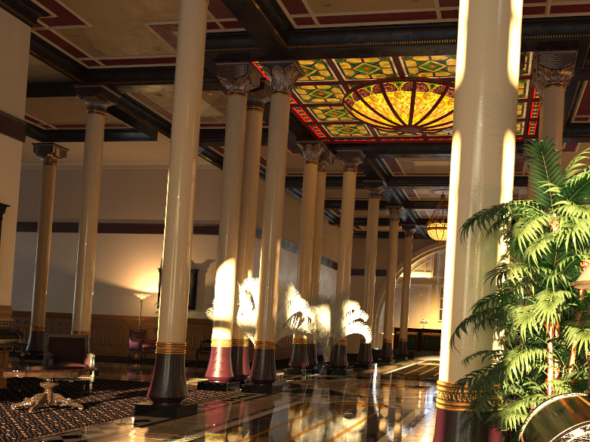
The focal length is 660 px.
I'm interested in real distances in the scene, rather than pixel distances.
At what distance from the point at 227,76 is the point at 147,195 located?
421 inches

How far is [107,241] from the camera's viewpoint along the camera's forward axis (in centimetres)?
2255

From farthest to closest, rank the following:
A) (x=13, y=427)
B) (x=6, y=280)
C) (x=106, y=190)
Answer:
1. (x=106, y=190)
2. (x=6, y=280)
3. (x=13, y=427)

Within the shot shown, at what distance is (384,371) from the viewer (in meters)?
18.7

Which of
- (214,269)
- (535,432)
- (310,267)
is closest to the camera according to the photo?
(535,432)

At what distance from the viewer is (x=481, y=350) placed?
3.31 meters

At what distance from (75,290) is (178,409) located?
21.4ft

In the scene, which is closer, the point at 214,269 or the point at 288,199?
the point at 214,269

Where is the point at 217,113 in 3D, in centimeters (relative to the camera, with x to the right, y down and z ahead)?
(-184, -251, 1651)

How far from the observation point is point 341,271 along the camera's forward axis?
56.1 ft

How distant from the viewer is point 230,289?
11969mm

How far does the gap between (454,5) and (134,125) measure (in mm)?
9329

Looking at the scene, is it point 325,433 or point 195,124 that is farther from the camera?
point 195,124

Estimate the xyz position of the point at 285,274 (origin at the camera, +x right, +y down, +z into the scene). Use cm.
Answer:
(-29, 198, 2421)

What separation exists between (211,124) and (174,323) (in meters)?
9.77

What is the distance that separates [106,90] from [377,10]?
245 inches

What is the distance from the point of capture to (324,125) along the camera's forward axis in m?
16.7

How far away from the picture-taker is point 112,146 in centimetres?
2084

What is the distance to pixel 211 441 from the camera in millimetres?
6479

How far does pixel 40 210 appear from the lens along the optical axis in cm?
1913

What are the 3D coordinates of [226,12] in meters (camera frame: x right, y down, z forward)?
(-1.10, -3.31, 11.37)

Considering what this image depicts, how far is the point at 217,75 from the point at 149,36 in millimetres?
1330

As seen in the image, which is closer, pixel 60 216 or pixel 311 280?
pixel 311 280
